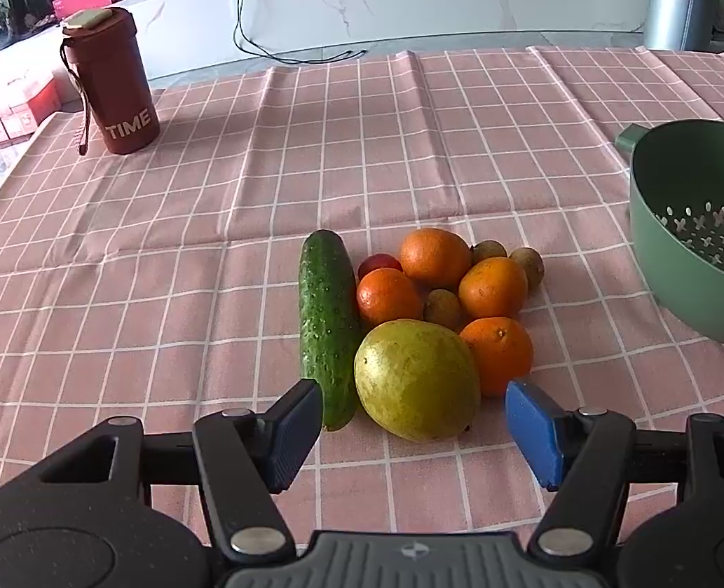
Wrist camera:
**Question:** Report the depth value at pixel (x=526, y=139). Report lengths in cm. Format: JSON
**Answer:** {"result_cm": 47.6}

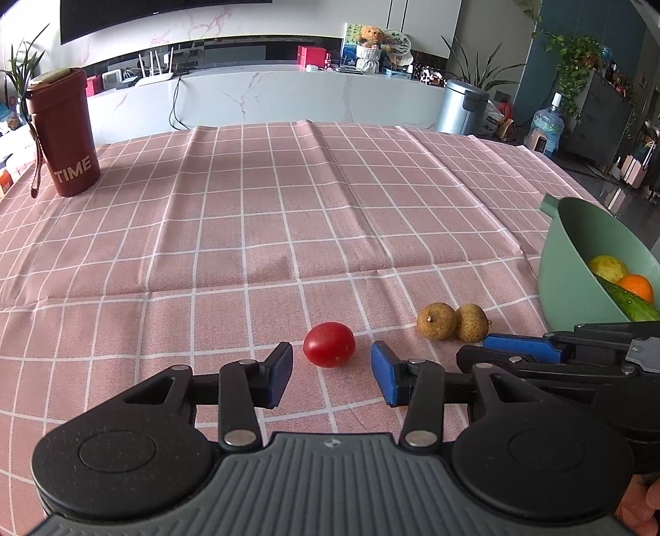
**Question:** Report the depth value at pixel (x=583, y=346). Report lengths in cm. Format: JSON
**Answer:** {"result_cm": 13.4}

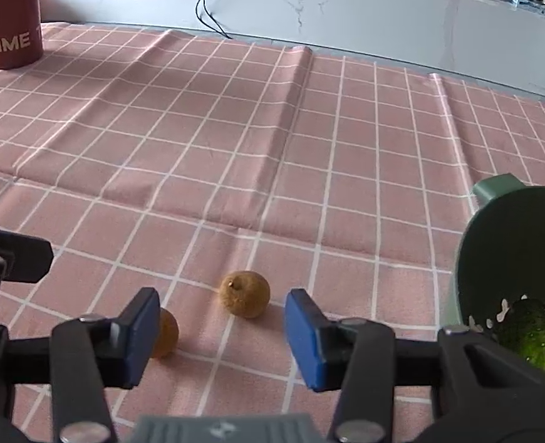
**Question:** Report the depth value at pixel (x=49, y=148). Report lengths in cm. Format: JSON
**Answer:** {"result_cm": 35.7}

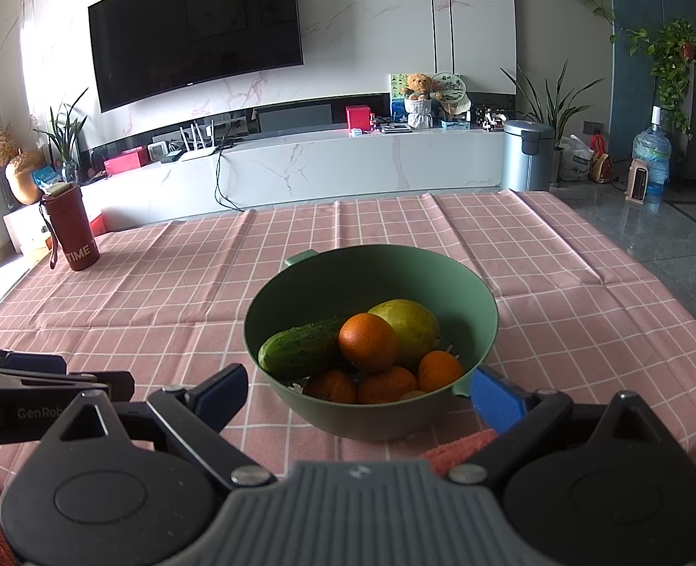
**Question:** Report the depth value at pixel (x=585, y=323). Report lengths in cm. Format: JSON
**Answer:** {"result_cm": 35.2}

